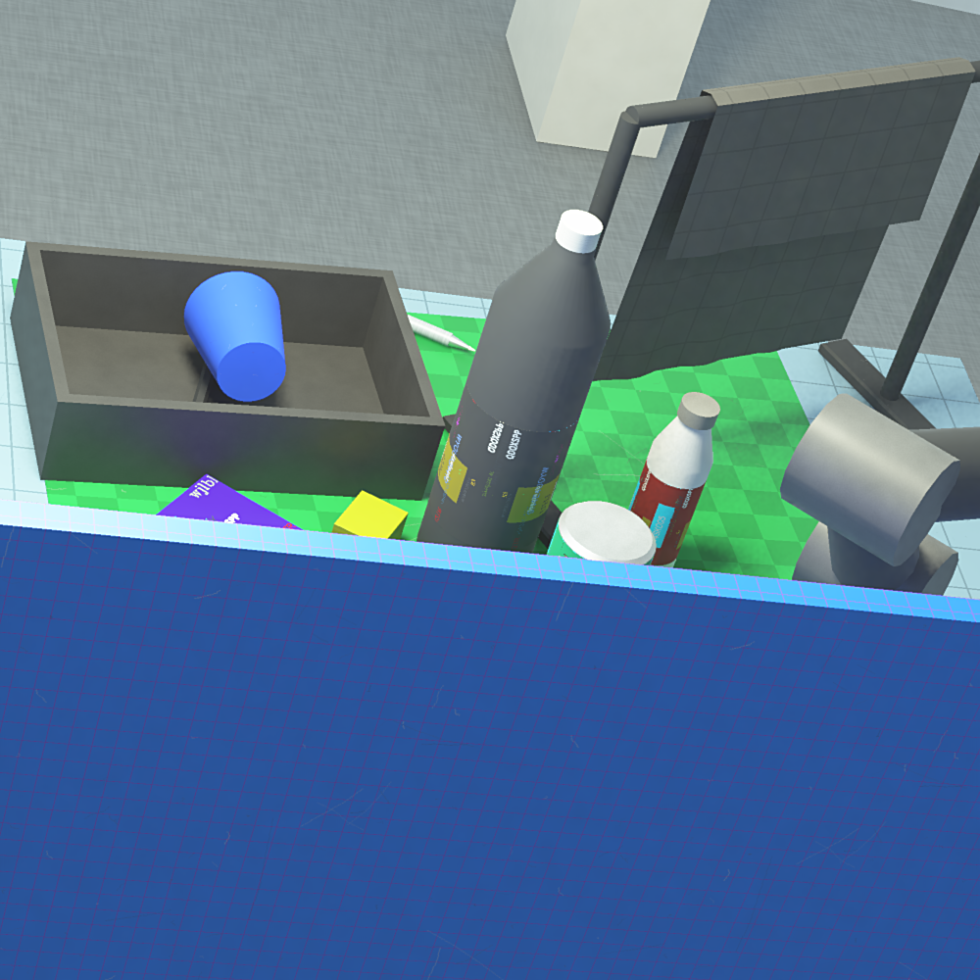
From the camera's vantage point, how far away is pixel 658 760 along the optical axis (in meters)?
1.807

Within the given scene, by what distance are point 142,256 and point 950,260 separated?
0.671 meters

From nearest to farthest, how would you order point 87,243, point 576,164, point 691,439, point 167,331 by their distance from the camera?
point 691,439
point 167,331
point 87,243
point 576,164

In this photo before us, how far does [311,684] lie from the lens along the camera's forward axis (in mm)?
1728

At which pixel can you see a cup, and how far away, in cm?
[238, 333], 244.4 cm

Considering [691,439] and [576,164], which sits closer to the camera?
[691,439]

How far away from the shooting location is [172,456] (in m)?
2.393

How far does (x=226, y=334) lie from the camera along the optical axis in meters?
2.448

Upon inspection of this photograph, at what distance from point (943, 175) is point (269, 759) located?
9.694 ft

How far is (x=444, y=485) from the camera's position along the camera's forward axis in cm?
238.1

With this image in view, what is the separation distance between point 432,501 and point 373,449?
6.8cm

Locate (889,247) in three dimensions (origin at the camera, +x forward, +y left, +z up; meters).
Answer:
(4.356, -0.545, 0.331)

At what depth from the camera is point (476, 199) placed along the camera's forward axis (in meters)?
4.179

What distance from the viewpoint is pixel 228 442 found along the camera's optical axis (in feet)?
7.862

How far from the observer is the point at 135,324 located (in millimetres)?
2545

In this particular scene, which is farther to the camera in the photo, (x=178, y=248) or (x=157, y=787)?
(x=178, y=248)

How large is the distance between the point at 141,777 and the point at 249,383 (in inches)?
29.25

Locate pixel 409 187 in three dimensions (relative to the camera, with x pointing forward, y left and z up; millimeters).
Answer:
(4159, 105, 394)
